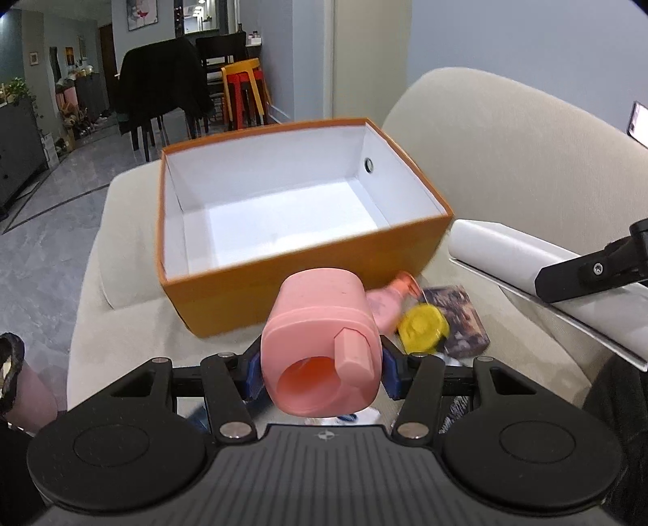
Please report the distance between the lens and the surface at (222, 120). Reply in plain English. That's 235.2 centimeters.
How much is the distance from the surface at (222, 120) to the surface at (86, 240)? Reply in plain English. Estimated: 172.6 centimeters.
If I'm looking through this camera, how far away is the surface at (86, 240)? Reply in plain English. Around 112.3 centimeters.
If I drew a straight line from the surface at (382, 145) to the surface at (578, 223), how long would it be? Reply in plain English. Straight line: 29.7 centimeters.
How far is the surface at (266, 269) from me, looking through this camera? Reply in plain English. Estimated at 25.2 centimeters.
Camera-wise, the surface at (382, 145) or the surface at (229, 88), which is closer? Reply in plain English. That would be the surface at (382, 145).
Pick the nearer of the surface at (578, 223) and the surface at (101, 267). Reply in plain English. The surface at (578, 223) is closer to the camera.
Estimate how far the surface at (266, 269) lies from the surface at (101, 267) in the physical scene. Reply in plain English. 32.4 centimeters
